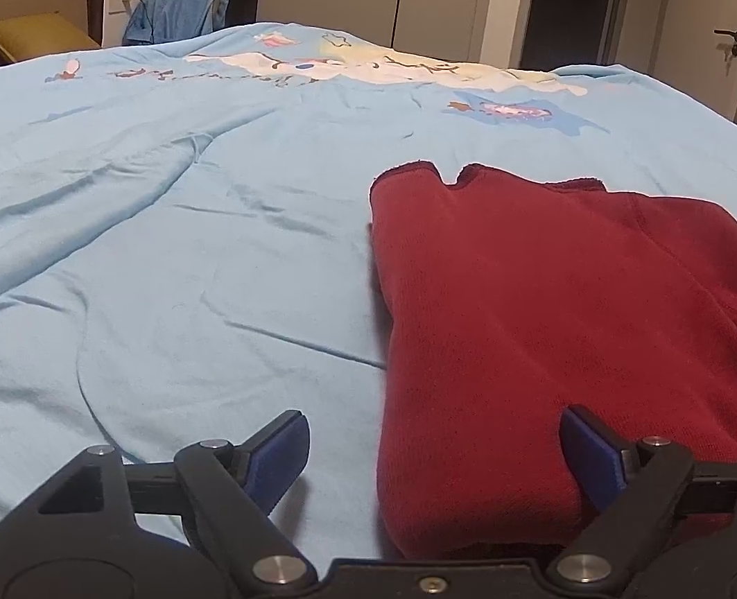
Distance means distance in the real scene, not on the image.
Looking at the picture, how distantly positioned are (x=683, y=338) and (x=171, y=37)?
2.72m

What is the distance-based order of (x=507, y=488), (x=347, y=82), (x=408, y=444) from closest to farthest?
(x=507, y=488) < (x=408, y=444) < (x=347, y=82)

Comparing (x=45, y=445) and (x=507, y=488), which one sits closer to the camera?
(x=507, y=488)

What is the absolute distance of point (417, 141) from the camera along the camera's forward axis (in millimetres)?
534

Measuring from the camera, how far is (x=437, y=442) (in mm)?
140

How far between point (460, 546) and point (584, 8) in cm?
460.5

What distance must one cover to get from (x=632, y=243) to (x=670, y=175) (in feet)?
1.21

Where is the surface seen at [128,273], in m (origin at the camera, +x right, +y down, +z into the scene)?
(-0.125, -0.013, 0.248)

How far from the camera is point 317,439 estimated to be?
0.18 metres

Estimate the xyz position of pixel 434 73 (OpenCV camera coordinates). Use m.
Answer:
(0.145, -0.533, 1.135)

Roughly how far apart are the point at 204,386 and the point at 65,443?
0.06 metres

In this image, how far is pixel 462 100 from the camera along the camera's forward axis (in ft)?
2.65

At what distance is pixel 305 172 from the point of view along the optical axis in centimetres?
41.1

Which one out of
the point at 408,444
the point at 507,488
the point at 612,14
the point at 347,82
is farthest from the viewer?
the point at 612,14

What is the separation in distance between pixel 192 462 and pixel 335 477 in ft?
0.27

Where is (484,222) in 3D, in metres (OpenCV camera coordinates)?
(0.062, -0.041, 0.270)

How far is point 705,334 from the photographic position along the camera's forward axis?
0.604ft

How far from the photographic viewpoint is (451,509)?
0.406ft

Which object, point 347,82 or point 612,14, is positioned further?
point 612,14

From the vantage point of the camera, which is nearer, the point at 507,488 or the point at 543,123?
the point at 507,488

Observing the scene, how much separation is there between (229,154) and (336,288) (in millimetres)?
234

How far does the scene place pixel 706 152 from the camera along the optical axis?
647mm

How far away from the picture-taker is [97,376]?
0.18m
